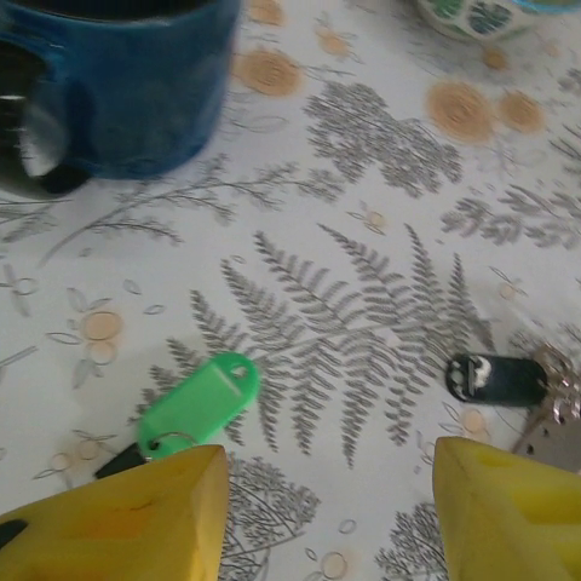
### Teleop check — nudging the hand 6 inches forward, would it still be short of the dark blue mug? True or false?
false

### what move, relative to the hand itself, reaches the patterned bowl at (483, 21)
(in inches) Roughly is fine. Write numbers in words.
right: three inches, up: four inches and forward: eight inches

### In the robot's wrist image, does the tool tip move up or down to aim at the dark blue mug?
up

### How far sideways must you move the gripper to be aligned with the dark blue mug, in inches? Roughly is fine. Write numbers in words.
left: two inches

